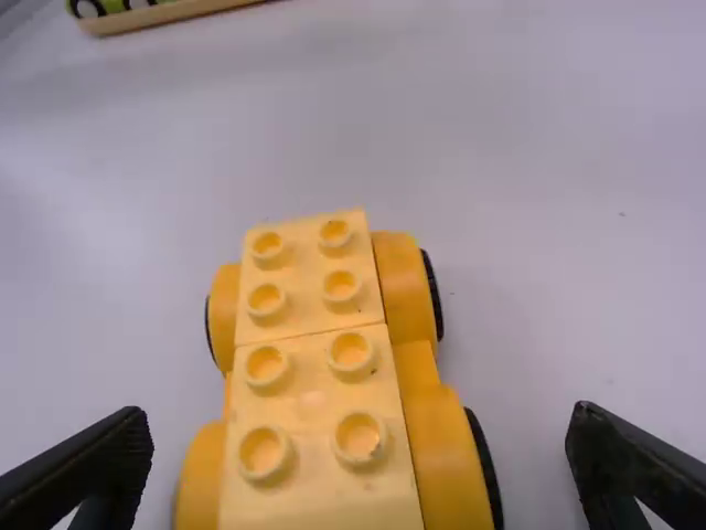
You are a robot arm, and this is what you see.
If the gripper were to line up with the dark wheel located at [483, 452], would it shift left or right?
A) right B) left
A) right
So how far away from us is the dark wheel located at [483, 452] in this picture?
A) 0.081m B) 0.049m C) 0.029m D) 0.018m
A) 0.081m
